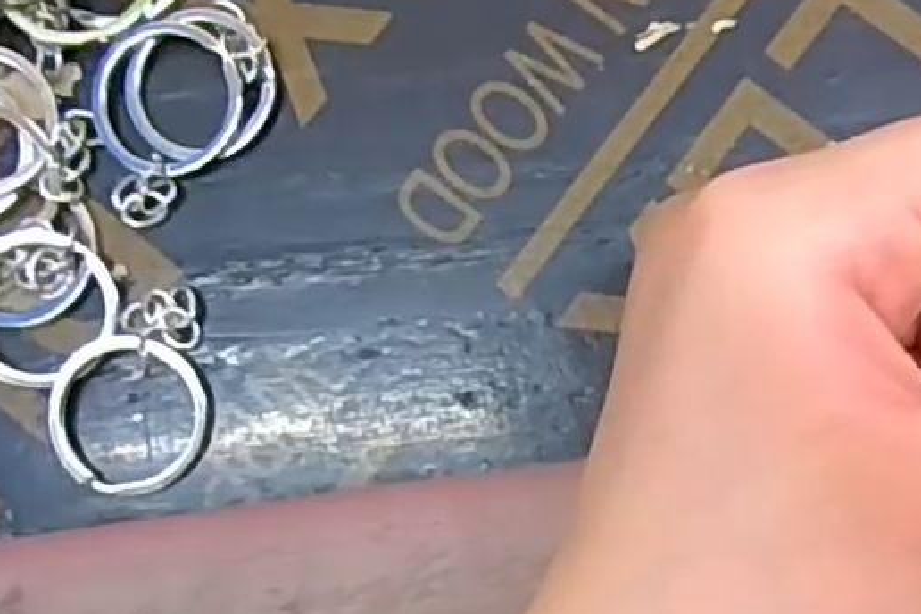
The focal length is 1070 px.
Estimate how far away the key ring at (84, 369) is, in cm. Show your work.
Endpoints: (47, 414), (213, 414)
Actual size ~ 3.1 cm
Size in the image = 213 - 47 = 166 px
Distance from the camera = focal length * actual size / size in the image = 1070 * 3.1 / 166 = 20.0 cm
